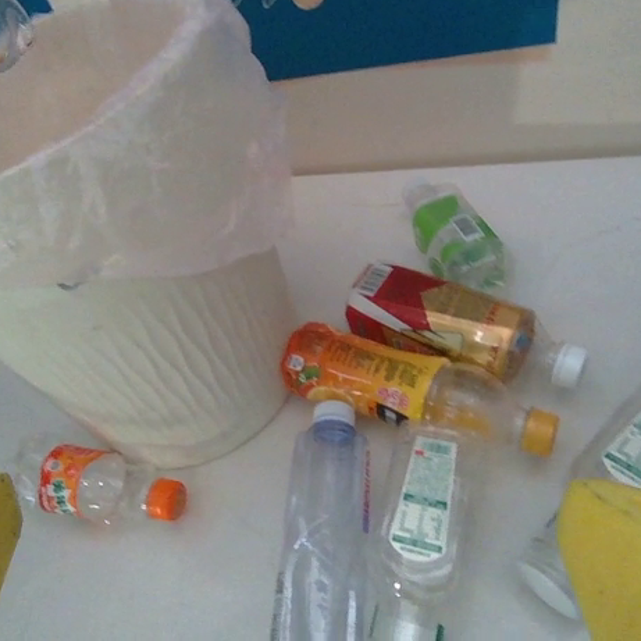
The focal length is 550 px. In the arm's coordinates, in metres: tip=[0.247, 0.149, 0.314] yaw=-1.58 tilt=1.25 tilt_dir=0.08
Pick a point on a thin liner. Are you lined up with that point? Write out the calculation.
Thin liner: at (185, 155)
Going straight down, the gripper lands: below the image
Error right in the image ≈ -0.059 m
Error up in the image ≈ 0.193 m
Image right, in the arm's axes = (cos(yaw), sin(yaw)) = (cos(-1.58), sin(-1.58)) = (-0.009, -1.000)
Image up, in the arm's axes = (-sin(yaw), cos(yaw)) = (1.000, -0.009)
Move = error right × image right + error up × image up = -0.059 × (-0.009, -1.000) + 0.193 × (1.000, -0.009) = (0.194, 0.057) m
Target = tip + move = (0.247, 0.149) + (0.194, 0.057) = (0.441, 0.206) m
Distance to move = √(0.194² + 0.057²) = 0.202 m
Lined up (within 0.02 m)? 0.202 ≥ 0.02, so no
